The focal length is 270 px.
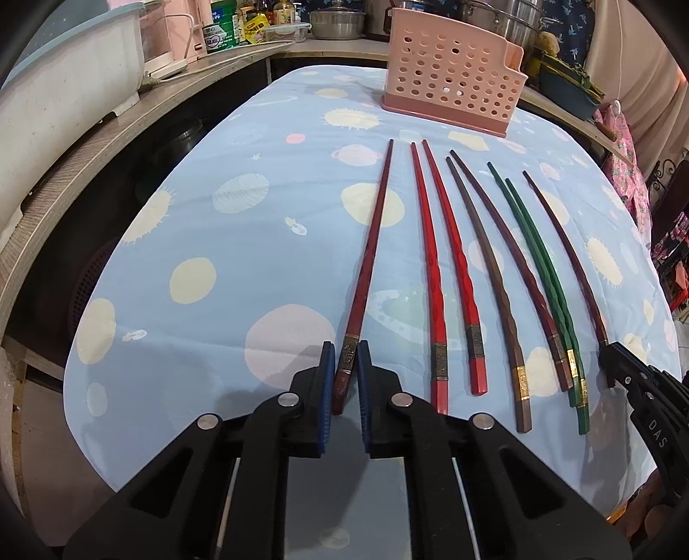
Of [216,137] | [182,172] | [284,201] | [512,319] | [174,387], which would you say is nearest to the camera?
[174,387]

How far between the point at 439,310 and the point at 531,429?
0.09 metres

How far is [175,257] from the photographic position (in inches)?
6.16

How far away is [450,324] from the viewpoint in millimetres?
141

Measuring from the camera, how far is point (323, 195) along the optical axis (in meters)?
0.19

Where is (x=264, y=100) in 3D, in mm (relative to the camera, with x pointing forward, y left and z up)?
(294, 112, 248)

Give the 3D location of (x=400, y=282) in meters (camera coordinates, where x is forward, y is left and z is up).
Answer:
(0.153, -0.032, -0.002)

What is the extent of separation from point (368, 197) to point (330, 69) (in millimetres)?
416

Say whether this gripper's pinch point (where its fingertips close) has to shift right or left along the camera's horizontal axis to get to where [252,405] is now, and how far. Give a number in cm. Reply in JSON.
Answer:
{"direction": "left", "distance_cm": 4.5}

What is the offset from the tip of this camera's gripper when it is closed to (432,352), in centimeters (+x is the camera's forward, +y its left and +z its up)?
(0.0, -4.6, -0.4)

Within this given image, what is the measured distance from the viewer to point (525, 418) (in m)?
0.11

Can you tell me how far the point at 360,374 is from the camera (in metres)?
0.10

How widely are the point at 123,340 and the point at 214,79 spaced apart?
0.39 metres

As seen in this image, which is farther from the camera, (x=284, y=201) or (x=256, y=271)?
(x=284, y=201)

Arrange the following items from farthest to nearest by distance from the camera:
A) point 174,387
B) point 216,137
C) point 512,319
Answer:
point 216,137 → point 512,319 → point 174,387

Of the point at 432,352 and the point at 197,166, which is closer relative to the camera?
the point at 432,352

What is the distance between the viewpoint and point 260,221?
173mm

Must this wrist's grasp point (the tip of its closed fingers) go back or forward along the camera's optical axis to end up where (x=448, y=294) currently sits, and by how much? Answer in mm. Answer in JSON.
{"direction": "forward", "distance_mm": 20}

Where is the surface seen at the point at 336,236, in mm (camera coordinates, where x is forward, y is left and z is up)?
(168, 5, 28)

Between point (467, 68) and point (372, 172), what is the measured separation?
0.674ft

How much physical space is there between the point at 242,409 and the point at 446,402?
0.10 m

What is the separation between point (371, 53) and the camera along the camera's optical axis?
1.444 feet

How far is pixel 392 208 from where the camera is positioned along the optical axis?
0.604ft

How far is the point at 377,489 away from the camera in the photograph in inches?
3.73

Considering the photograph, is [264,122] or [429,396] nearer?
[429,396]

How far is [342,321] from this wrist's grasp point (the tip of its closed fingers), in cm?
1.5

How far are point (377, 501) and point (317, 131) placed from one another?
0.977 feet
